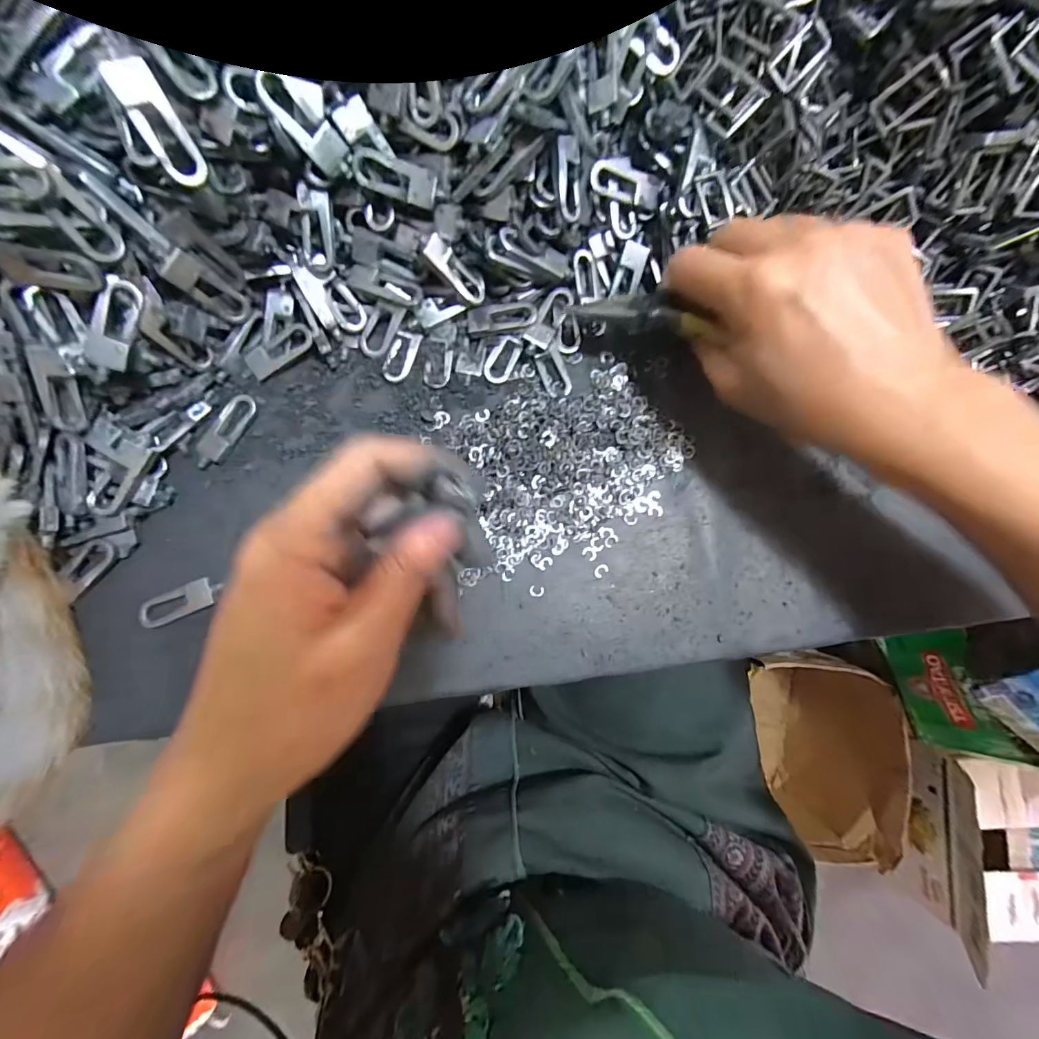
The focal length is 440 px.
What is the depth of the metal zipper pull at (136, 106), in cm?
17.1
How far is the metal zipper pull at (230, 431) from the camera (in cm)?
23.5
